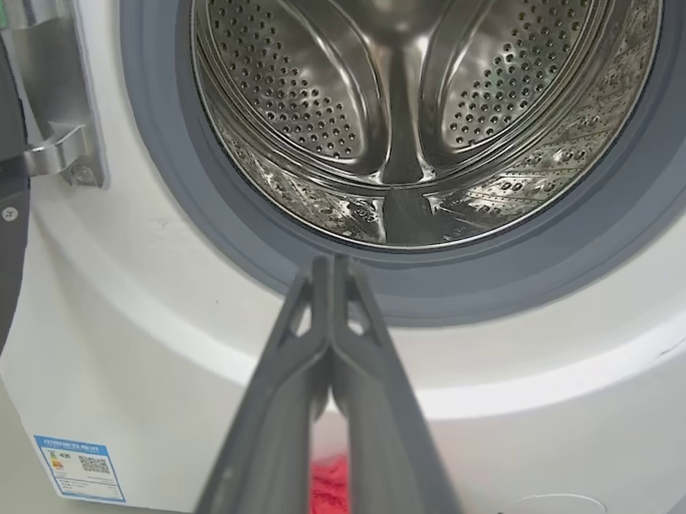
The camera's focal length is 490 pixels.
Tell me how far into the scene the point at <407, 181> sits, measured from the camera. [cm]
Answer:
Approximately 73.7 cm.
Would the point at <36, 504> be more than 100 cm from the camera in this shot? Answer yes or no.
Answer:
no
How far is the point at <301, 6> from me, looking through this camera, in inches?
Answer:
Around 23.3 in.
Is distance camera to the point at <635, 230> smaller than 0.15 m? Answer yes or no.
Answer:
no
